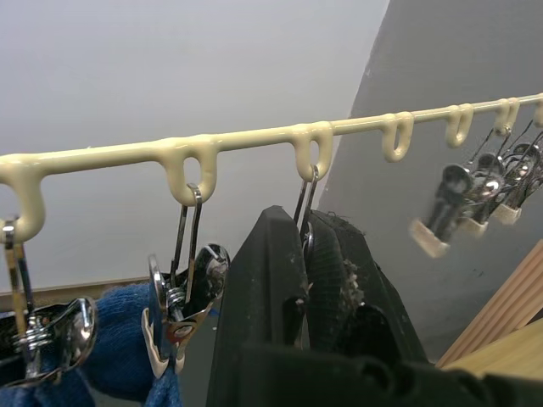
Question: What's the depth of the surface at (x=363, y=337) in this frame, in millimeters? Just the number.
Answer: 65

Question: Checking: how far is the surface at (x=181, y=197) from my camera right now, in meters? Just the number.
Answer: 0.113

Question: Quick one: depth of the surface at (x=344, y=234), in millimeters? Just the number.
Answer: 82

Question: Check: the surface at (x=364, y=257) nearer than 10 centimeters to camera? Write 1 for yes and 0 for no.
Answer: 1

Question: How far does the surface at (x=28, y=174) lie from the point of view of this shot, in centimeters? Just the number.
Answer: 9.0

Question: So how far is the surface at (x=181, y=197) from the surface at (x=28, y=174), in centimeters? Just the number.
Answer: 4.3

